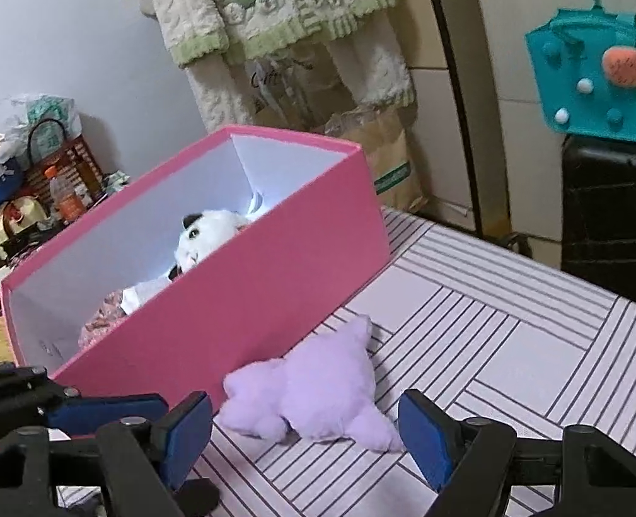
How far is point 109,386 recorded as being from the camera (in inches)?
10.09

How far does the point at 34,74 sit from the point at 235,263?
1.333 metres

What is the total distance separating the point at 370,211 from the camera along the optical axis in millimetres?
365

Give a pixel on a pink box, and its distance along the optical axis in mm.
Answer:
(248, 287), 307 mm

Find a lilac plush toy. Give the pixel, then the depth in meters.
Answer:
(317, 388), 0.274 meters

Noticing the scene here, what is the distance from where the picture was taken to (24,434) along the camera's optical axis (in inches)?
3.15

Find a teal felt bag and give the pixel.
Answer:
(618, 72)

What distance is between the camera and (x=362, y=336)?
0.311m

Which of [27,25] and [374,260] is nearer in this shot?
[374,260]

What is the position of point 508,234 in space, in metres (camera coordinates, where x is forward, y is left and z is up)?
(1.174, -0.501, 0.068)

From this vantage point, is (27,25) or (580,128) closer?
(580,128)

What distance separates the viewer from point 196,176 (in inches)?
18.69

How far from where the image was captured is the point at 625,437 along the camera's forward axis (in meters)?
0.215

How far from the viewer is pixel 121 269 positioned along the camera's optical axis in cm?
44.5

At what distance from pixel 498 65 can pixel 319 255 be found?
0.826m

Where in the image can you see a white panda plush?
(208, 238)

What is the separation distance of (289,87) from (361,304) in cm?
127.2

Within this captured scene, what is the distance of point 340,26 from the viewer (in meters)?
1.022

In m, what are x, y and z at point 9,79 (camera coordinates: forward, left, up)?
(1.130, 0.921, 0.564)

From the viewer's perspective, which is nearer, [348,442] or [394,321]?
[348,442]

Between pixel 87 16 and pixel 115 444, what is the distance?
1.553 m
